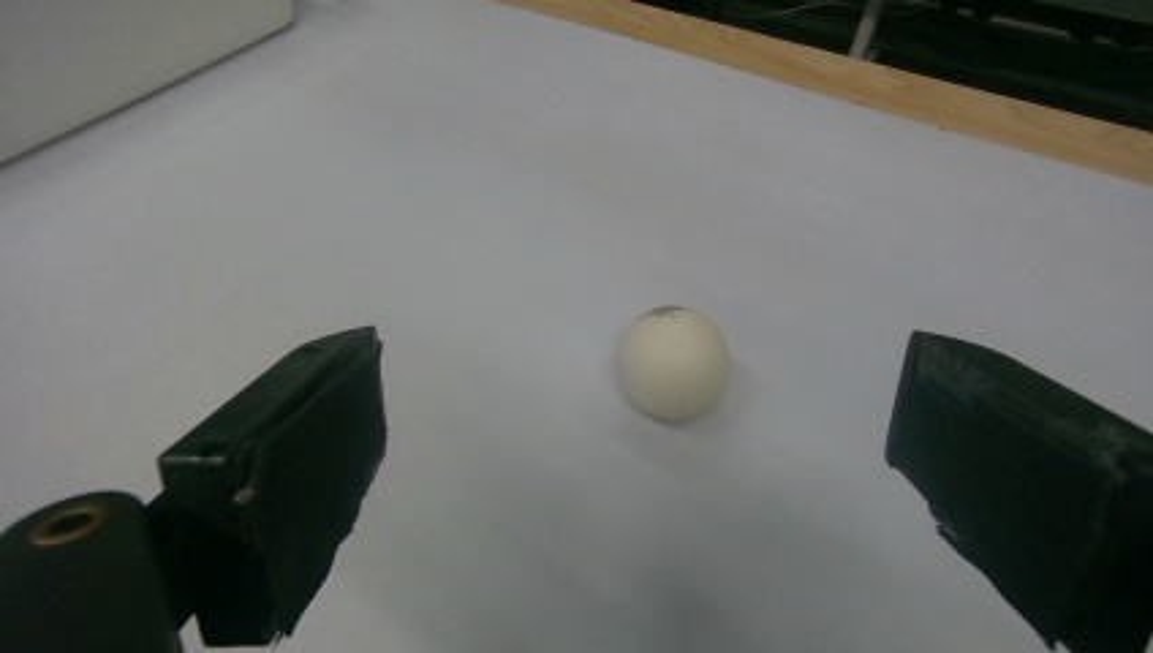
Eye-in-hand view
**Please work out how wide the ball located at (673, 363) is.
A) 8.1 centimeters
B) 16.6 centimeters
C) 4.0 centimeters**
C

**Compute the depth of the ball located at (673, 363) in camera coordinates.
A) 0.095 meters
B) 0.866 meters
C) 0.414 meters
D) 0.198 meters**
D

